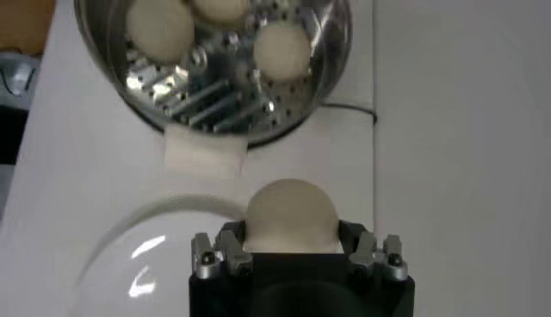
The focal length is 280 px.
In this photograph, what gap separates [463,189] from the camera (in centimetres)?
58.1

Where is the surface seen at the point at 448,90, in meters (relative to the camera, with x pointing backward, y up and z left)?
(-0.618, 0.152, -0.374)

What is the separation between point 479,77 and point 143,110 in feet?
2.35

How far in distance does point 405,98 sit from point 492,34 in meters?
0.32

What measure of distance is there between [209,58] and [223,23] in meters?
0.05

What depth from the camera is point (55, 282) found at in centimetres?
40.9

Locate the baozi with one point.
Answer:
(290, 215)

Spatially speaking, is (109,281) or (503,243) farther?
(503,243)

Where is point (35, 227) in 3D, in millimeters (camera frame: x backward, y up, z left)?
(-415, -101, 361)

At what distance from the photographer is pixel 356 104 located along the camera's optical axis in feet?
1.86

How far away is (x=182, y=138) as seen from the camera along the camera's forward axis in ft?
0.94

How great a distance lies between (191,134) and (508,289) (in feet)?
2.24

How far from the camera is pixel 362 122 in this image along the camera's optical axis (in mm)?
563

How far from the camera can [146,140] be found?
18.50 inches

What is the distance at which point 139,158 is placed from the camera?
0.46 meters

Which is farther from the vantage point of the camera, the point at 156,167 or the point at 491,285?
the point at 491,285

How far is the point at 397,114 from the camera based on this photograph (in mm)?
579

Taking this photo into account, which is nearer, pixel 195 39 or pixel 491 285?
pixel 195 39
